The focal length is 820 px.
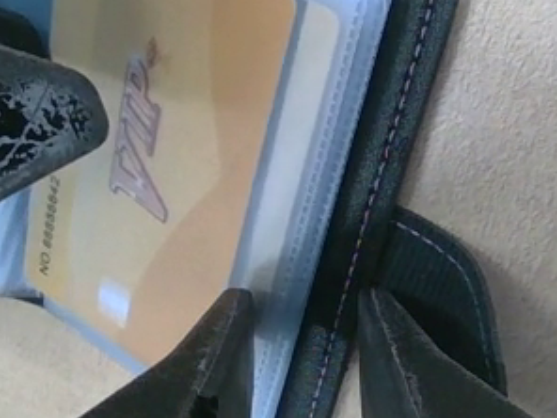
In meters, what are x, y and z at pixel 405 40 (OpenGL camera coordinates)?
(0.020, 0.026, -0.128)

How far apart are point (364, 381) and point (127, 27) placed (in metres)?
0.075

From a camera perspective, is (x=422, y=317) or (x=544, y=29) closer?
(x=544, y=29)

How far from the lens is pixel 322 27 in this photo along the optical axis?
0.129 metres

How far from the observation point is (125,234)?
0.164m

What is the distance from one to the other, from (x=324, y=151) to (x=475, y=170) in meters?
0.025

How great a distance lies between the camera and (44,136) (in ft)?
0.426

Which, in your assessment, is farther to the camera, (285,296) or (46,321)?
(46,321)

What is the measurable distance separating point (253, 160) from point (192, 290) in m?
0.032

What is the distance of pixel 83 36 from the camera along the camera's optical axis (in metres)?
0.155

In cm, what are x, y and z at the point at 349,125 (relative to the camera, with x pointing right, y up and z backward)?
(1.2, 1.4, -13.4)

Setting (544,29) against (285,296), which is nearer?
(544,29)

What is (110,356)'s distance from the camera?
0.197m

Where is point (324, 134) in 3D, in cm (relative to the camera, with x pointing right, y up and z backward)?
(0.8, 1.2, -13.5)

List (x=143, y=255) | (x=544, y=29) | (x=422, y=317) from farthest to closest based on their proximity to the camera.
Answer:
(x=143, y=255)
(x=422, y=317)
(x=544, y=29)

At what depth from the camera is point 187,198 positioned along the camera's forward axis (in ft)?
0.503

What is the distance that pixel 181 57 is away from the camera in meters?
0.144

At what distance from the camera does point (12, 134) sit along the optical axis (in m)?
0.127

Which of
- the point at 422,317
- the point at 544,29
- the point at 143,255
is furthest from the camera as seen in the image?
the point at 143,255

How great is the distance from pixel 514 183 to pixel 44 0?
94mm

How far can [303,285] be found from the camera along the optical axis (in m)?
0.149
